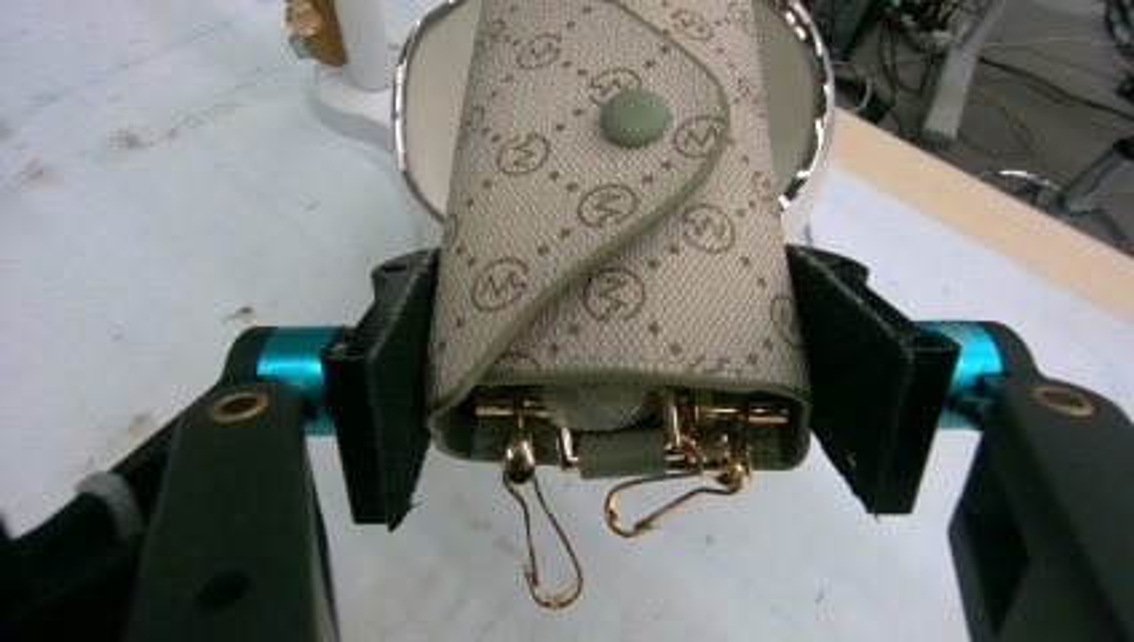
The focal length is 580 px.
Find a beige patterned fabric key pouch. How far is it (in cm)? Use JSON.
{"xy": [616, 343], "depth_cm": 8.5}
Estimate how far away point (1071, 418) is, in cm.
6.7
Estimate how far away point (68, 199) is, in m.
0.245
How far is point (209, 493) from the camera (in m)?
0.057
